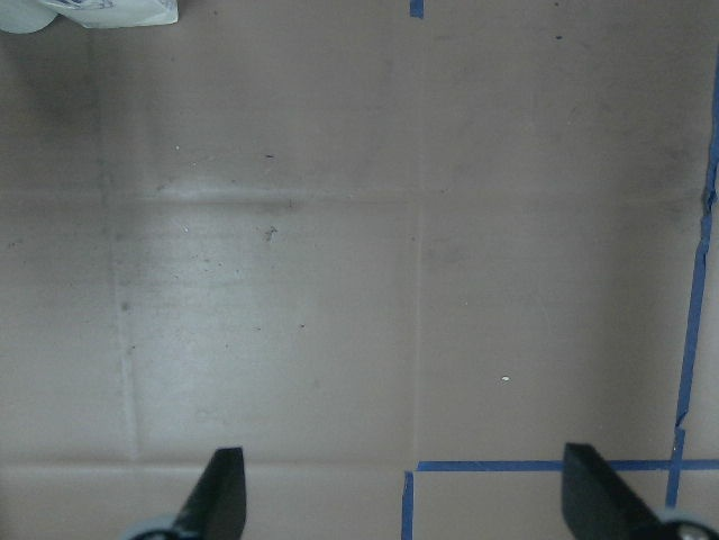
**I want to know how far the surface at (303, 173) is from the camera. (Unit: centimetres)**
Roughly 41.2 cm from the viewpoint.

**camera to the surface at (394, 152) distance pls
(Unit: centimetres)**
40.8 cm, roughly.

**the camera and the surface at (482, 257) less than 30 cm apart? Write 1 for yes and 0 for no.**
0

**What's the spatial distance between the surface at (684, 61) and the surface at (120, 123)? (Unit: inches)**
Looks like 17.1 in.

